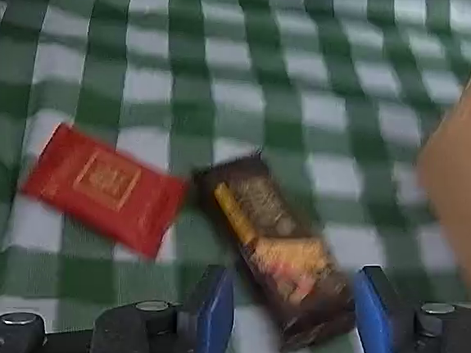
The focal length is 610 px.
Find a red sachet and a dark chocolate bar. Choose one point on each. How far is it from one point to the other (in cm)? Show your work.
Red sachet: at (130, 201), depth ≈ 30.5 cm
Dark chocolate bar: at (298, 282), depth ≈ 29.7 cm
Difference in the image plane ≈ 9.5 cm
Depth difference = 30.5 − 29.7 = 0.8 cm
Distance = √(difference in the image plane² + depth difference²) = √(9.5² + 0.8²) = 9.5 cm
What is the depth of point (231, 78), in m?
0.420
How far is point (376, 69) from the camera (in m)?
0.497
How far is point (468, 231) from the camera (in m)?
0.355
